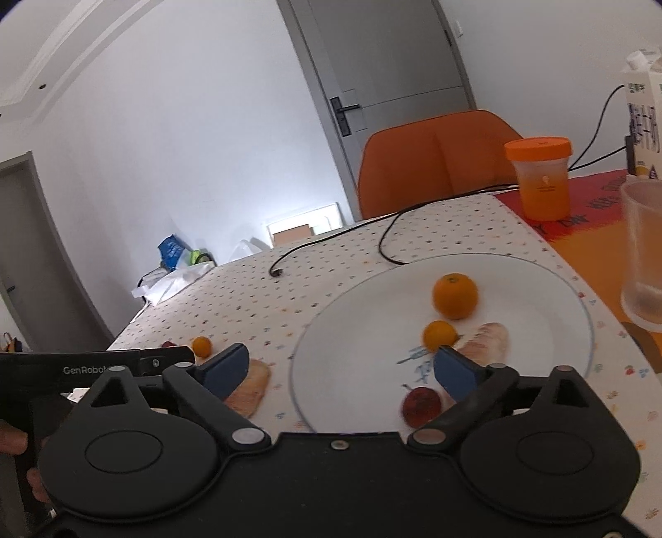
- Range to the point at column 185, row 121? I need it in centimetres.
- Around 160.1 cm.
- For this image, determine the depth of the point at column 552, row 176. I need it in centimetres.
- Around 31.8 cm.
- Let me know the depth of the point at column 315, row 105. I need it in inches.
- Around 60.7 in.
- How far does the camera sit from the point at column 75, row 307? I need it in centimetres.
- Around 196.8 cm.
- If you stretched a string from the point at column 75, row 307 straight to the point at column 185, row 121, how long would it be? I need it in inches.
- Around 74.5 in.
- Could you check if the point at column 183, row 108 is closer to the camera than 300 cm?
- Yes.
